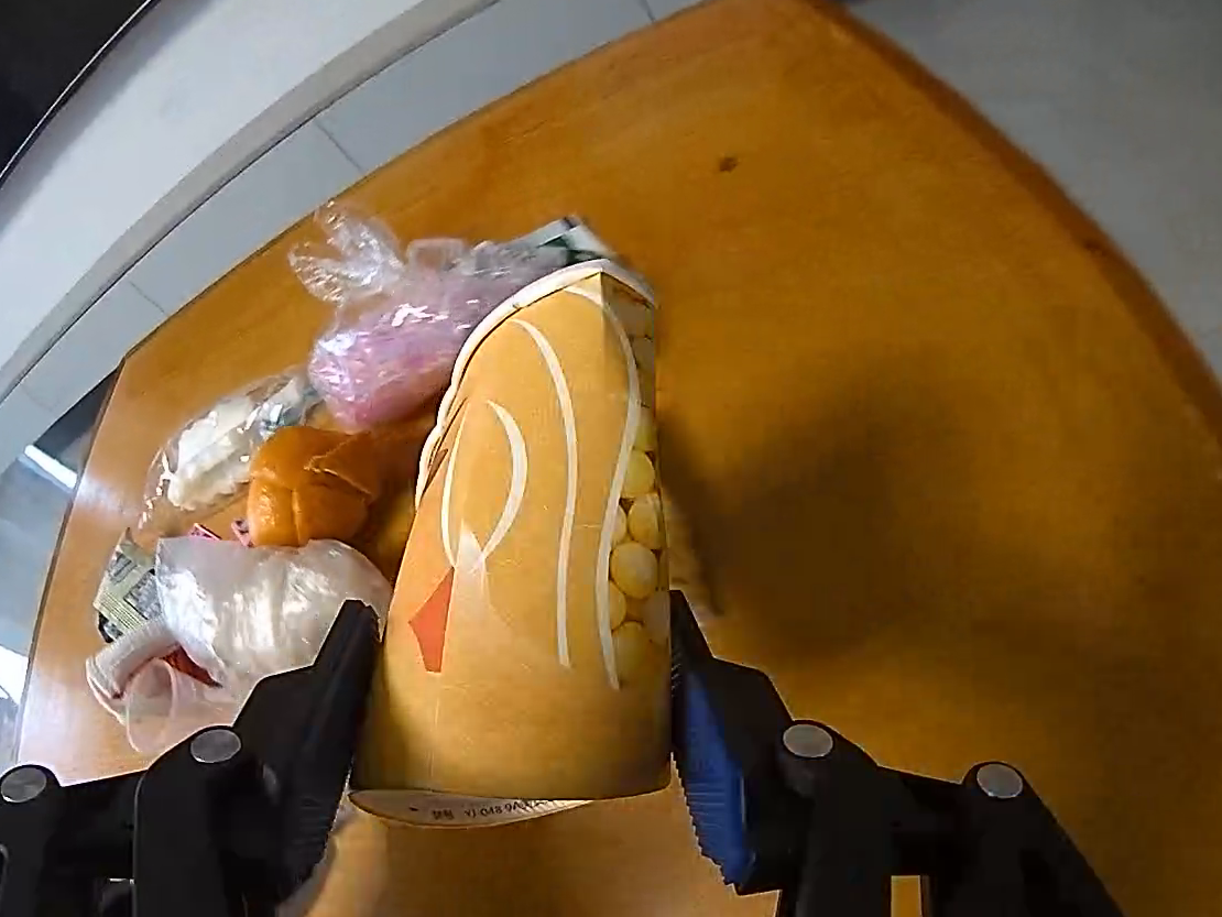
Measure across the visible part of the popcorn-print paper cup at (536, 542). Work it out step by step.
True span ~ 4.0 cm
Edge pixels: (407, 542), (667, 542)
Span in the image = 667 - 407 = 260 px
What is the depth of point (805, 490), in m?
0.213
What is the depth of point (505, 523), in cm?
9.5
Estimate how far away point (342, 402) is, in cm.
30.4
